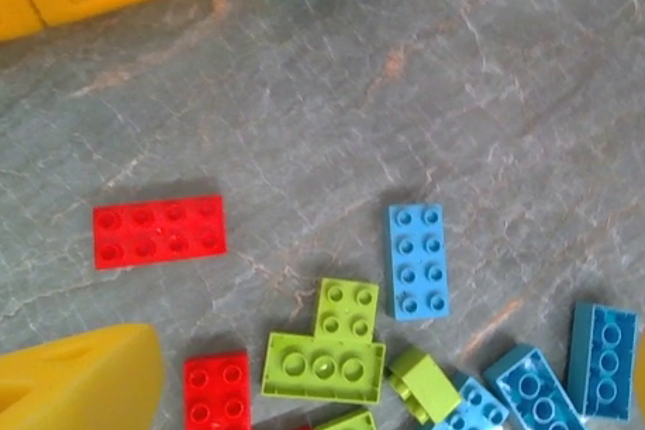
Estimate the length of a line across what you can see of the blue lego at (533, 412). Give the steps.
Actual size ≈ 3.5 cm
Edge pixels: (514, 424), (565, 393)
Apparent size = √((565 - 514)² + (424 - 393)²) = 60 px
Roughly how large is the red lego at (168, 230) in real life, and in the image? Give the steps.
Actual size ≈ 6.2 cm
Edge pixels: (95, 239), (222, 225)
Apparent size = √((222 - 95)² + (239 - 225)²) = 128 px
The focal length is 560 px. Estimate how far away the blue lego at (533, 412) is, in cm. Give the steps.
Distance = focal length · actual size / apparent size = 560 · 3.5 / 60 = 32.7 cm
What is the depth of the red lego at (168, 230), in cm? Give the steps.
Distance = focal length · actual size / apparent size = 560 · 6.2 / 128 = 27.1 cm
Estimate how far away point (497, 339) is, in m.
0.338
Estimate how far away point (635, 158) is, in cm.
38.6
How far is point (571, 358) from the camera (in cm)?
33.9
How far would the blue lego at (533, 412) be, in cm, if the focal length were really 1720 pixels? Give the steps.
Distance = focal length · actual size / apparent size = 1720 · 3.5 / 60 = 100.3 cm
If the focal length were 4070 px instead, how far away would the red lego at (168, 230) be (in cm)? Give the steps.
Distance = focal length · actual size / apparent size = 4070 · 6.2 / 128 = 197.1 cm
